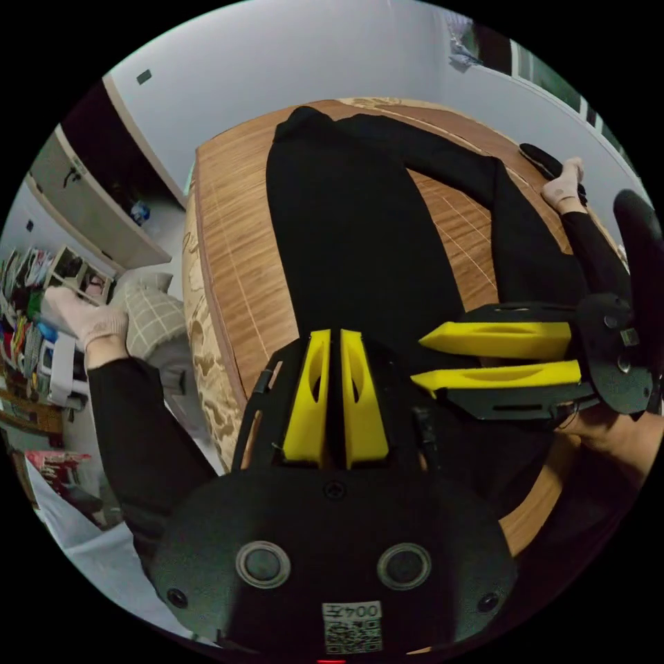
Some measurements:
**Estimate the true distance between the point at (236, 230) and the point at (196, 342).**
My estimate is 0.187 m.

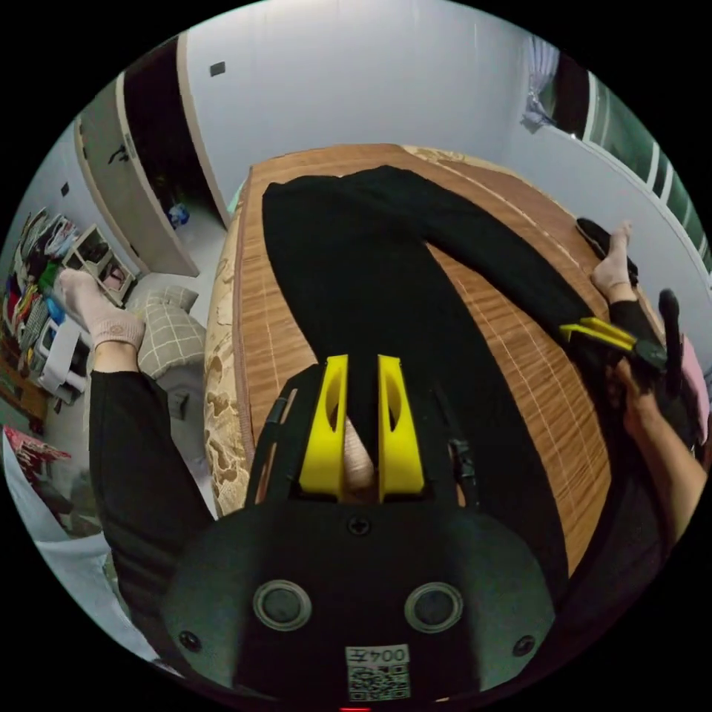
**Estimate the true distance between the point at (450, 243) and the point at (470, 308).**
My estimate is 0.148 m.

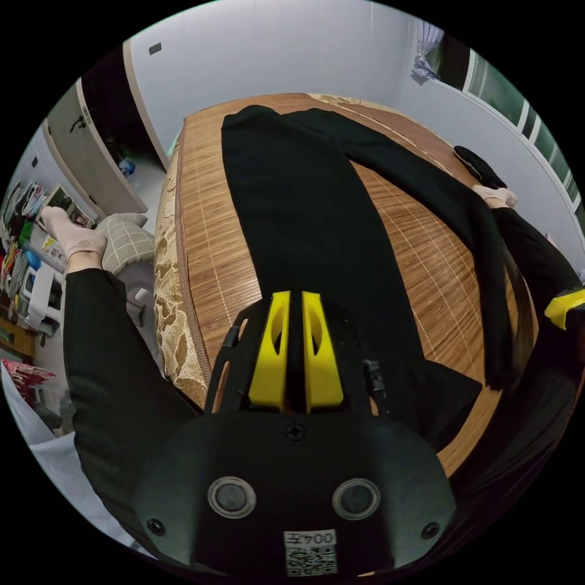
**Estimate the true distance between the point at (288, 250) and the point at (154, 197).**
My estimate is 1.852 m.

